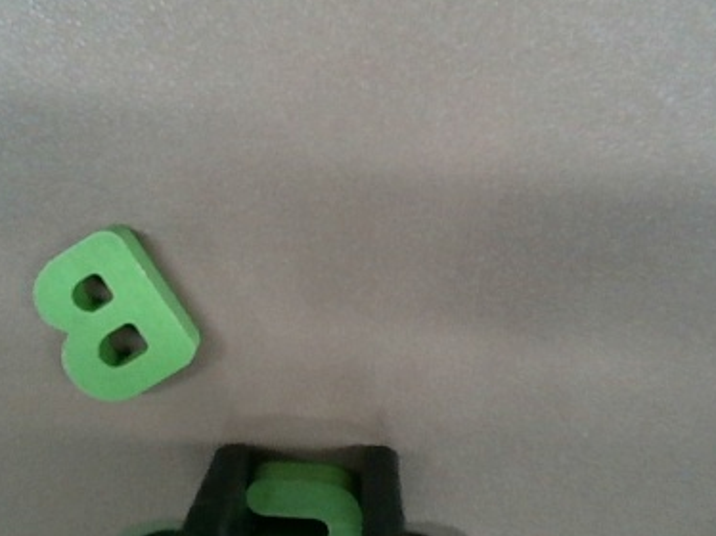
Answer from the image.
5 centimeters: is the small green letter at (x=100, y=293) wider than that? No.
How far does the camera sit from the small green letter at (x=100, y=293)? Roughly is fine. Roughly 15 centimeters.
